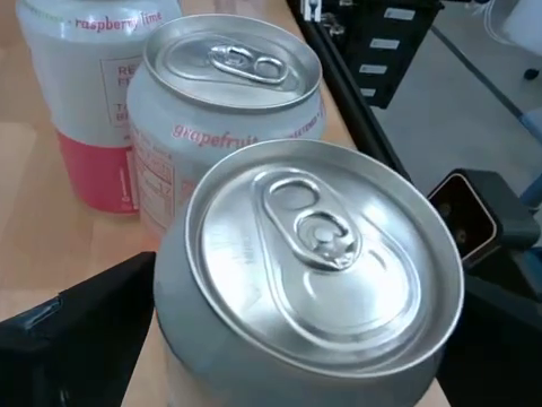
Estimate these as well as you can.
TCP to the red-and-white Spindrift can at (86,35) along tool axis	5 centimeters
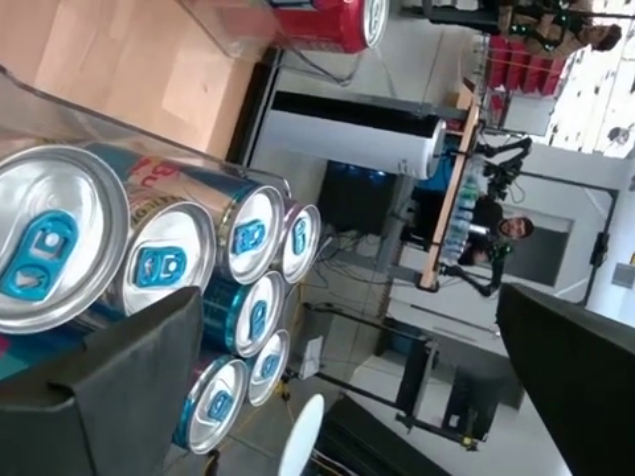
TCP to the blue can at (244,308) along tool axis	11 centimeters
